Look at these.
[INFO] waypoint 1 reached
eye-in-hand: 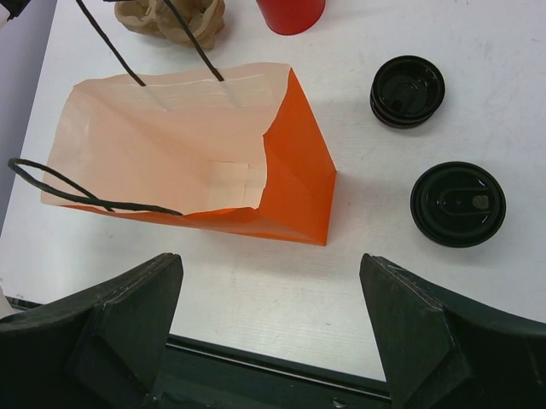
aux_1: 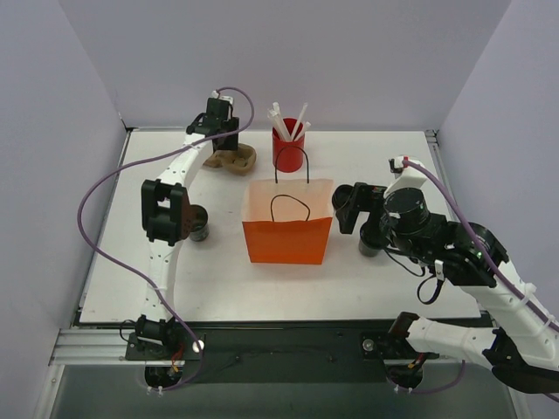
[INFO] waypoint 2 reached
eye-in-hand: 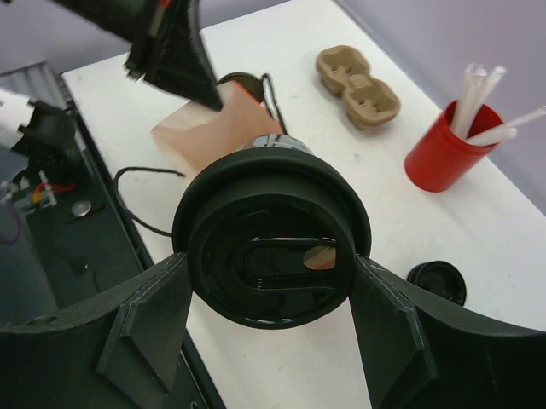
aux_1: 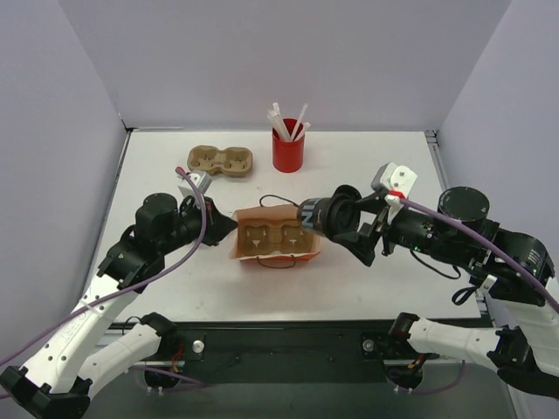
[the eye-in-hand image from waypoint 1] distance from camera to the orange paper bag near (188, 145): 44 centimetres
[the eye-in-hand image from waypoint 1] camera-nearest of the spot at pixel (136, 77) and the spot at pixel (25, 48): the spot at pixel (136, 77)
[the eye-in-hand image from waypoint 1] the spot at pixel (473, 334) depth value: 7 centimetres
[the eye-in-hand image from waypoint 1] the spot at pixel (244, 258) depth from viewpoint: 50 centimetres
